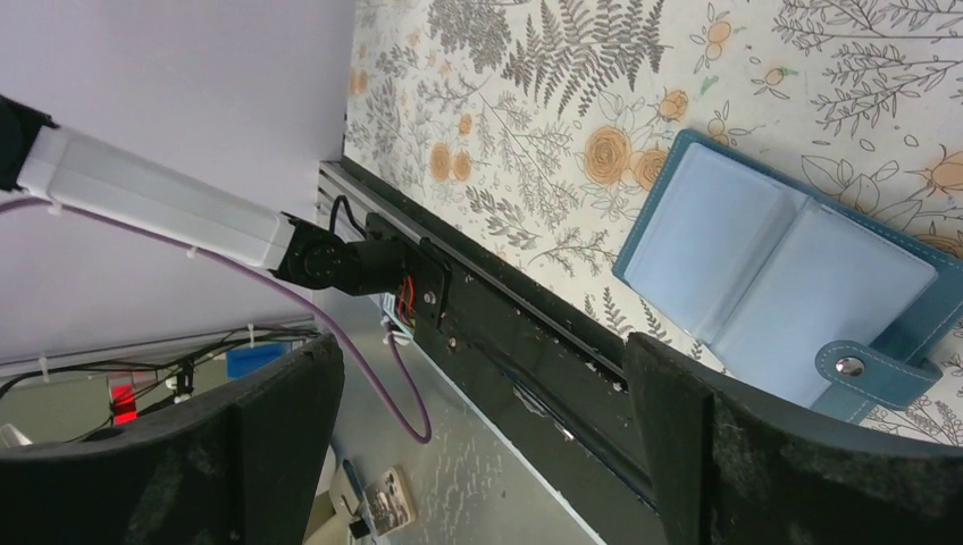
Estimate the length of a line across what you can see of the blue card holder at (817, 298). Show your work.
Real size ~ 15.7 cm
Edge pixels: (639, 217), (925, 357)
Size in the image = sqrt((925 - 639)**2 + (357 - 217)**2) = 318 px
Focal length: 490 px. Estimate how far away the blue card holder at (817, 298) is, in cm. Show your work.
Distance = focal length * real size / size in the image = 490 * 15.7 / 318 = 24.2 cm
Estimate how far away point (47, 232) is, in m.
0.62
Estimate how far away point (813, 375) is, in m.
0.23
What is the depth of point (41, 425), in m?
0.70
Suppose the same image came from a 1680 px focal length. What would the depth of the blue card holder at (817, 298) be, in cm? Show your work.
Distance = focal length * real size / size in the image = 1680 * 15.7 / 318 = 82.9 cm
